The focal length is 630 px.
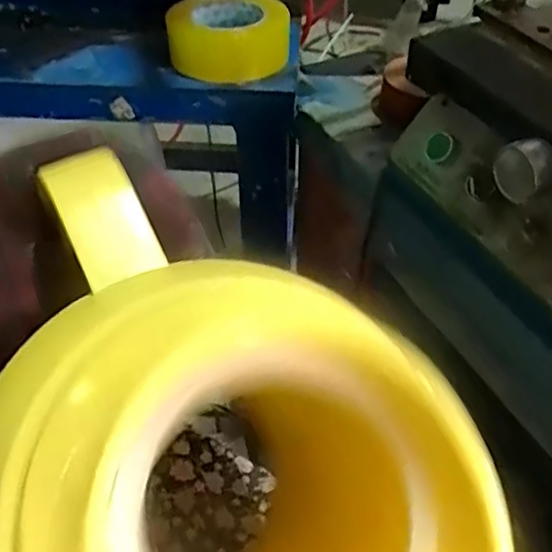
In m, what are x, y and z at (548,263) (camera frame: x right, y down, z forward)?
(0.218, -0.010, 0.504)

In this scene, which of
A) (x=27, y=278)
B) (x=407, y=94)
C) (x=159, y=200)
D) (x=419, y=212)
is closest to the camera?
(x=27, y=278)

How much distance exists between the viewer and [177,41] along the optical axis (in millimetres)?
638

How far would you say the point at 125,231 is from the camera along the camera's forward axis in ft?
0.750

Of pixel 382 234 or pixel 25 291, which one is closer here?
pixel 25 291

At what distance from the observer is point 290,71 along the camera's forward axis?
25.83 inches

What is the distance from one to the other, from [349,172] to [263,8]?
195 mm

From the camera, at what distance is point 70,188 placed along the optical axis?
21.0cm

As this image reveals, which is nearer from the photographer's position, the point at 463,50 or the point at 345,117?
the point at 463,50

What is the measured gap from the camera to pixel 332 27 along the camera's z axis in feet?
6.107

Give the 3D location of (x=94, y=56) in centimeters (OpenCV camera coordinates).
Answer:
(-19.0, -23.1, 65.7)

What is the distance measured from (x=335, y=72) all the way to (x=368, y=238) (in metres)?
0.248

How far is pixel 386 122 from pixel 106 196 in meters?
0.558

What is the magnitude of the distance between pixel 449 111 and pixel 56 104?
432 millimetres

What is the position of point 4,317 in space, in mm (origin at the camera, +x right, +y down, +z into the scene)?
(-103, 16, 238)

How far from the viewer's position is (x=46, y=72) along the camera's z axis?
65.1cm

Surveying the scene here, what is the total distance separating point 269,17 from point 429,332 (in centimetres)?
39.3

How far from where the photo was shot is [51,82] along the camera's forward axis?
2.189ft

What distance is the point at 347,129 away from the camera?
715mm

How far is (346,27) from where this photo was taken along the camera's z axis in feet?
6.220

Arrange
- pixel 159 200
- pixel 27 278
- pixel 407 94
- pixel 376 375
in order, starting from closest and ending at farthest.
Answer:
1. pixel 376 375
2. pixel 27 278
3. pixel 159 200
4. pixel 407 94

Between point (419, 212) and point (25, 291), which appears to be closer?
point (25, 291)

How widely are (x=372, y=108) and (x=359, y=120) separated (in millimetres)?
30
